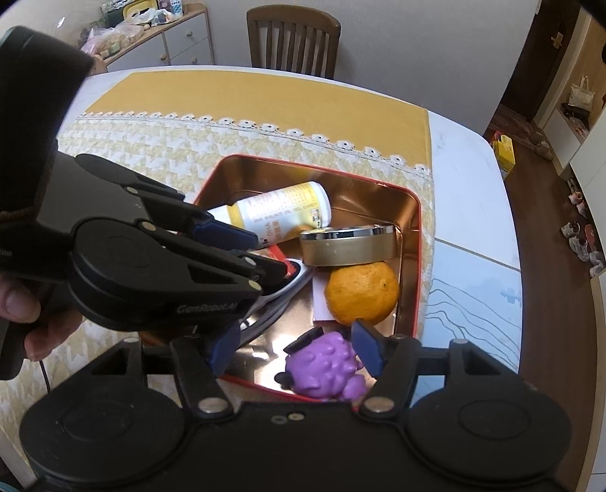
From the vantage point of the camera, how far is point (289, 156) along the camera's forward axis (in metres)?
0.322

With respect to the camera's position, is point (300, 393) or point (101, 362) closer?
point (101, 362)

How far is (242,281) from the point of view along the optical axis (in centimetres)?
12.3

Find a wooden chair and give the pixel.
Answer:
[292,42]

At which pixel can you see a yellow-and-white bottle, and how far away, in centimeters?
(280, 216), 22.1 centimeters

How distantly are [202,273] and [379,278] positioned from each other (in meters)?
0.112

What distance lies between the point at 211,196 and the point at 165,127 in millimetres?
228

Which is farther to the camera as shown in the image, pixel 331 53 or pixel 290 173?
pixel 331 53

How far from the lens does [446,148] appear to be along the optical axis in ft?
1.141

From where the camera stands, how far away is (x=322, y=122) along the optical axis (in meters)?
0.357

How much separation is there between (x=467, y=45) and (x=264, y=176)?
103.2 centimetres

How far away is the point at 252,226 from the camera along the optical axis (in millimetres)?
216

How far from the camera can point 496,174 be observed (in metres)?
0.334

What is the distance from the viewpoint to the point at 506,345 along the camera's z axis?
0.218 meters

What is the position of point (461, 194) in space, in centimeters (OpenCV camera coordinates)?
(20.7, -8.1, 30.7)

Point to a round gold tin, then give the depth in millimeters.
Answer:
[349,246], 182 millimeters

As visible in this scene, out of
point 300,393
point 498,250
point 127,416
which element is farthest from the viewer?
point 498,250

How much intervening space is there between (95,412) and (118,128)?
48.8 cm

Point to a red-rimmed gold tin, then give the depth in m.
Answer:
(413, 212), 0.222 m

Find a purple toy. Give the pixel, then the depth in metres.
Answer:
(326, 371), 0.160 metres

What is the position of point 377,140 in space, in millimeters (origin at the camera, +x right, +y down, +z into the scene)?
(107, -158, 343)

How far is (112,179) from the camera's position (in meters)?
0.132
